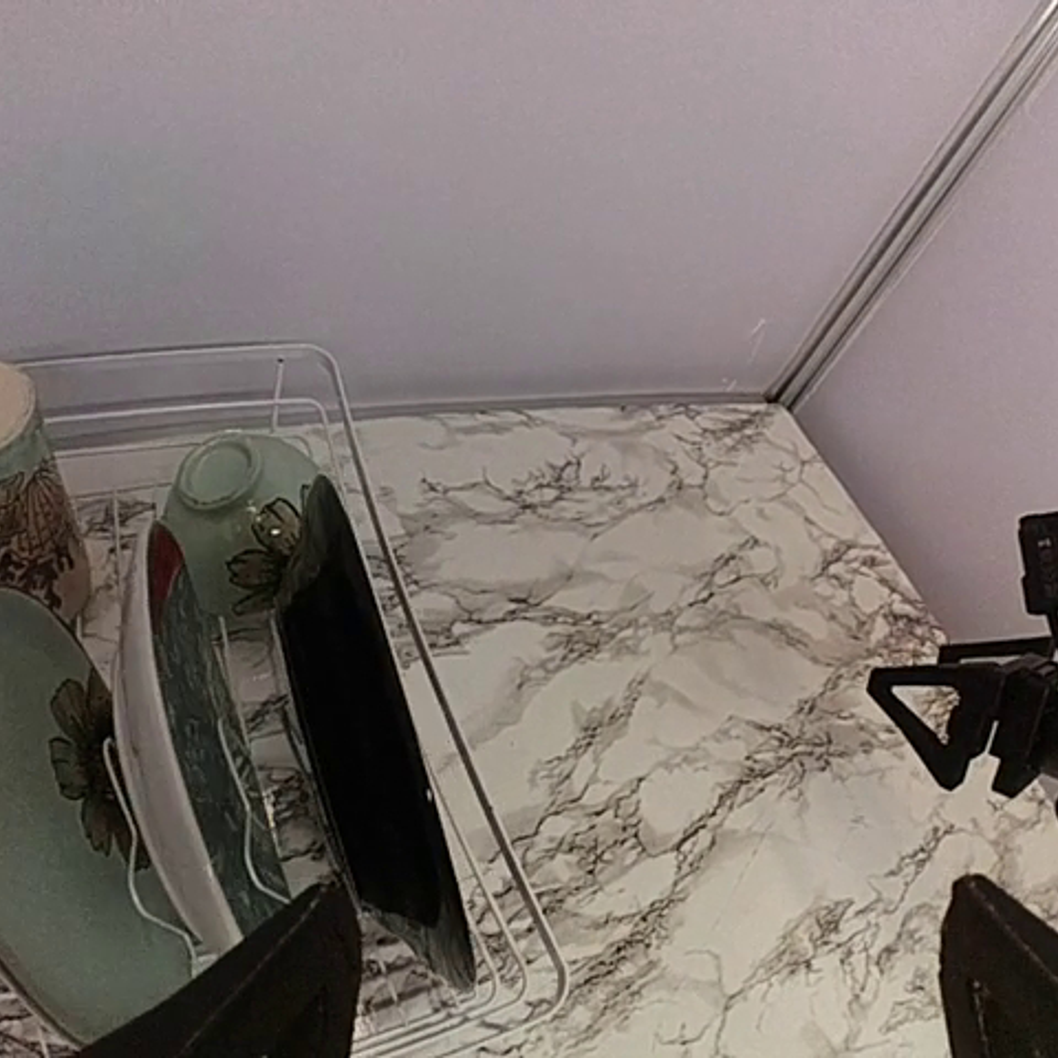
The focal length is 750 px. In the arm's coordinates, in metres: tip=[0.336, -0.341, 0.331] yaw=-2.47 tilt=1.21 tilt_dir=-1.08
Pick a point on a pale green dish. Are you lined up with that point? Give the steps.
Pale green dish: at (31, 836)
Spot straight below the gripper: (380, 1036)
Error right in the picture ≈ -0.168 m
Error up in the picture ≈ 0.036 m
Picture right, in the arm's axes = (cos(yaw), sin(yaw)) = (cos(-2.47), sin(-2.47)) = (-0.783, -0.622)
Picture up, in the arm's axes = (-sin(yaw), cos(yaw)) = (0.622, -0.783)
Move = error right · picture right + error up · picture up = -0.168 · (-0.783, -0.622) + 0.036 · (0.622, -0.783) = (0.154, 0.076) m
Goal = tip + move = (0.336, -0.341) + (0.154, 0.076) = (0.490, -0.265) m
Length of the move = √(0.154² + 0.076²) = 0.172 m
Lined up (within 0.02 m)? 0.172 ≥ 0.02, so no
